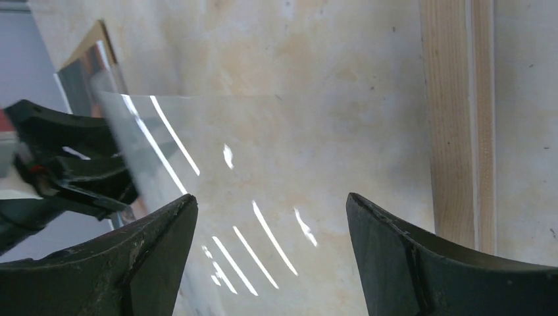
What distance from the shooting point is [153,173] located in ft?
0.99

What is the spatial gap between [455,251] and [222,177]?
0.718 feet

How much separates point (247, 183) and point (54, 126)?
166 millimetres

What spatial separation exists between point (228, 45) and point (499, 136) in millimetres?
175

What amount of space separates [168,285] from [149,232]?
2.9 centimetres

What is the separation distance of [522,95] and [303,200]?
0.443 feet

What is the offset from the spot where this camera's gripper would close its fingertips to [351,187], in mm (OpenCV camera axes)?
(48, -3, 25)

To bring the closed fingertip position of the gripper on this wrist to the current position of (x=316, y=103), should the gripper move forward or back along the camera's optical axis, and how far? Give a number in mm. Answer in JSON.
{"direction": "forward", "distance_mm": 24}

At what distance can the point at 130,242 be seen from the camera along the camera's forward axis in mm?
83

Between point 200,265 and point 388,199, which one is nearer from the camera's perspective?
point 388,199

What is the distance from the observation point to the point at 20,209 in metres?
0.22

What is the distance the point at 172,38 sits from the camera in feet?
0.84

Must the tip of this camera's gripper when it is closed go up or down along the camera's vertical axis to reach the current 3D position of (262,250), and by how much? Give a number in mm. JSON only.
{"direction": "down", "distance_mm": 63}

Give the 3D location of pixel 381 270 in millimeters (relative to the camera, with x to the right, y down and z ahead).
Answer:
(37, 40, 102)

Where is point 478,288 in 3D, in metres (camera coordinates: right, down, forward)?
(0.038, 0.025, 0.054)

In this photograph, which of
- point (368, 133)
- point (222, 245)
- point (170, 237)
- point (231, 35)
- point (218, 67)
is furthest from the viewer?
point (222, 245)

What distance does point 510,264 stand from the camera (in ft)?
0.21

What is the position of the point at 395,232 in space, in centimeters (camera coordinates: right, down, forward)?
(3.8, 2.4, 9.3)

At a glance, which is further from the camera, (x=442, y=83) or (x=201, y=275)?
(x=201, y=275)

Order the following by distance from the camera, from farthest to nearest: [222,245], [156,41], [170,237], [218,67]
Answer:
[222,245] → [156,41] → [218,67] → [170,237]

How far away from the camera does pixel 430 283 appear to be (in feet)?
0.23

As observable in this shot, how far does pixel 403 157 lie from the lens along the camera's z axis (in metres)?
0.15

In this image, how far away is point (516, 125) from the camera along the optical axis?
4.39 inches

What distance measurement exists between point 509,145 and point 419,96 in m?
0.04

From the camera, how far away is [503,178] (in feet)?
0.39

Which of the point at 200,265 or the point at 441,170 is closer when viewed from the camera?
the point at 441,170

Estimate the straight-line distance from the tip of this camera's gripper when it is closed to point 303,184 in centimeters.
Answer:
5.6
